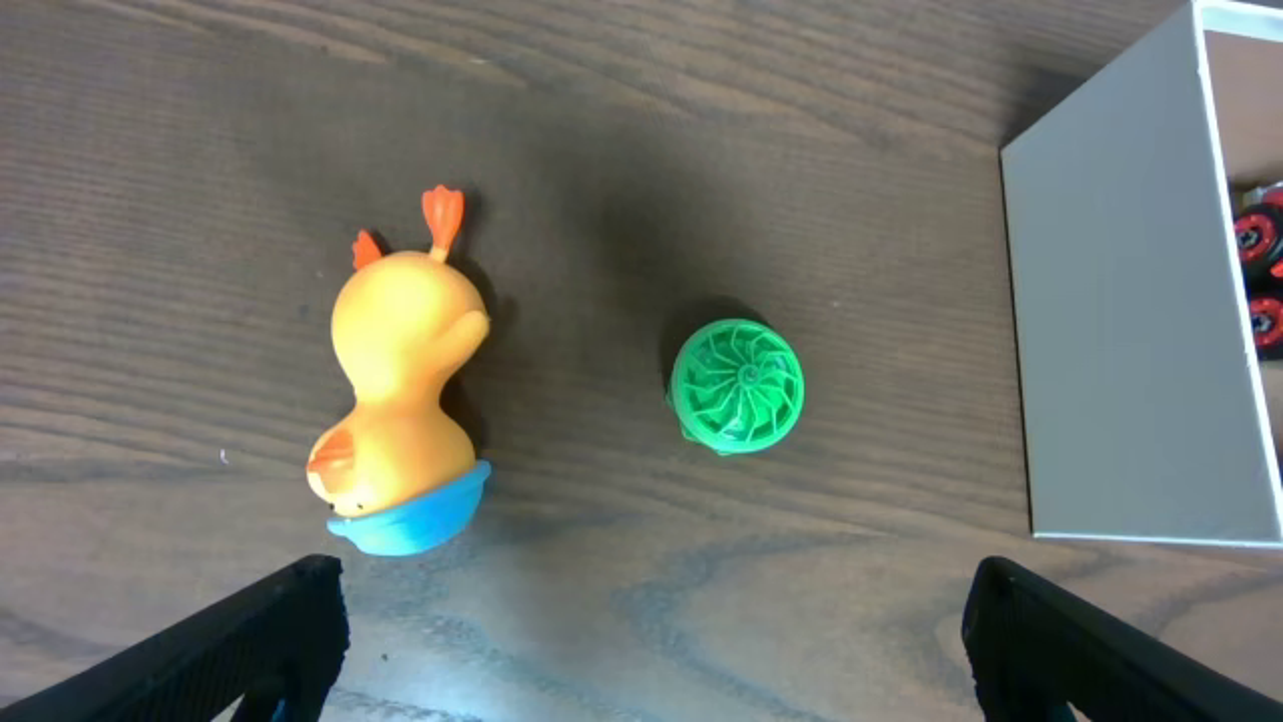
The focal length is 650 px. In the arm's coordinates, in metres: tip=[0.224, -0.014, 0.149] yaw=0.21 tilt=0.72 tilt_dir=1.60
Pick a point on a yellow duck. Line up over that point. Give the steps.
Yellow duck: at (397, 474)
Where the gripper would land: (577, 554)
Offset right in the image ≈ -0.059 m
Offset up in the image ≈ 0.025 m
Image right, in the arm's axes = (cos(yaw), sin(yaw)) = (cos(0.21), sin(0.21)) = (0.978, 0.208)
Image up, in the arm's axes = (-sin(yaw), cos(yaw)) = (-0.208, 0.978)
Move = offset right × image right + offset up × image up = -0.059 × (0.978, 0.208) + 0.025 × (-0.208, 0.978) = (-0.063, 0.012) m
Goal = tip + move = (0.224, -0.014) + (-0.063, 0.012) = (0.161, -0.002) m
Length of the move = √((-0.063)² + 0.012²) = 0.064 m
Lined up before the move (within 0.02 m)? 0.064 ≥ 0.02, so no
